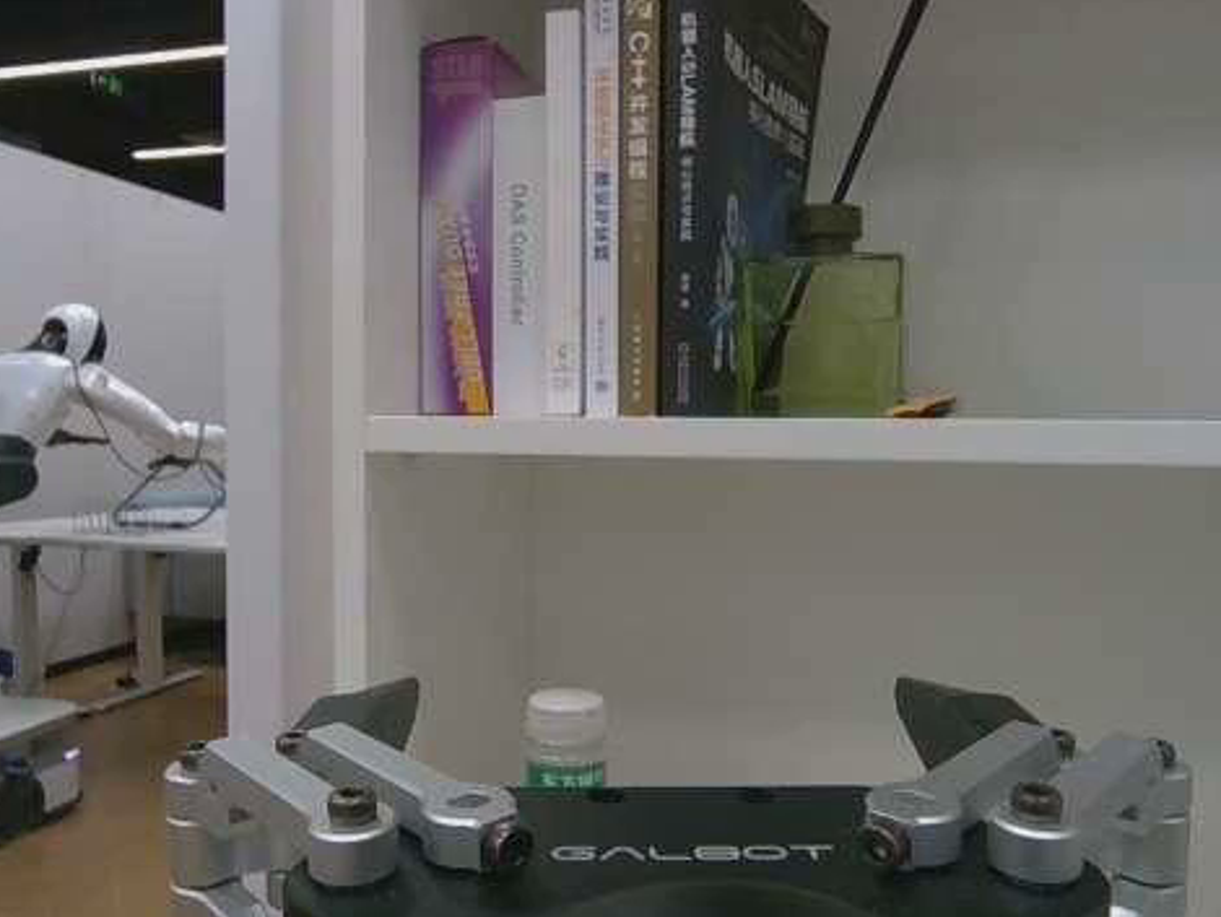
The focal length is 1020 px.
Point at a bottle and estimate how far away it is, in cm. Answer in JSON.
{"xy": [565, 728], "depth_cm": 49.7}
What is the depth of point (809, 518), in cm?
67.6
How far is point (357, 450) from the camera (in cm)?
50.4
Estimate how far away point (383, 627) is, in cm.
52.2
